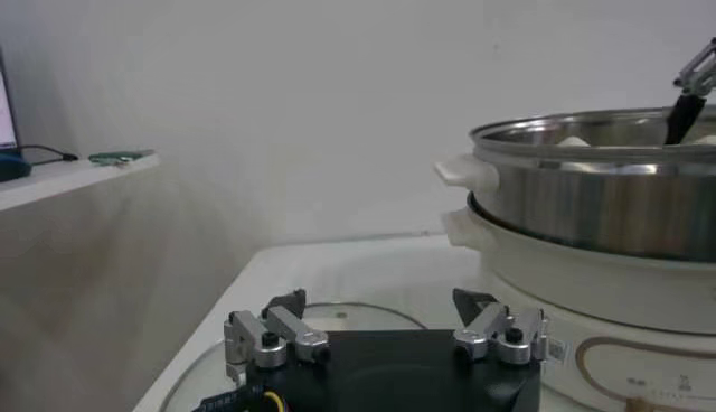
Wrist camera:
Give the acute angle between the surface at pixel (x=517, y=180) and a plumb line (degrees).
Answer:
0 deg
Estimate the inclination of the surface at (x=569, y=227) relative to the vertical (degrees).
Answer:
0 deg
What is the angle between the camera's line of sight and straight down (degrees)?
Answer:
74 deg
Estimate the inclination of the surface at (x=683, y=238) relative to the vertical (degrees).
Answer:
3 deg
